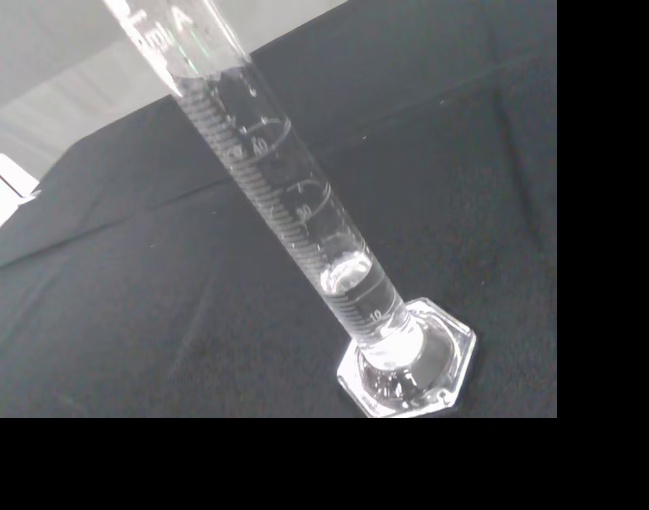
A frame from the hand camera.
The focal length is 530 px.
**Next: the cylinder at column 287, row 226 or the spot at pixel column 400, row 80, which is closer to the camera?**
the cylinder at column 287, row 226

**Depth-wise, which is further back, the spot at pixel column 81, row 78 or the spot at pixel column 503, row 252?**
the spot at pixel column 81, row 78

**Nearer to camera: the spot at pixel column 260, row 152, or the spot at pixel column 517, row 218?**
the spot at pixel column 260, row 152

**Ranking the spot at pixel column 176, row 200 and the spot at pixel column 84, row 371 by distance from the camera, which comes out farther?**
the spot at pixel column 176, row 200

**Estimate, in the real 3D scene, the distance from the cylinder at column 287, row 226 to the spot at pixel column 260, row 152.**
3.0 cm

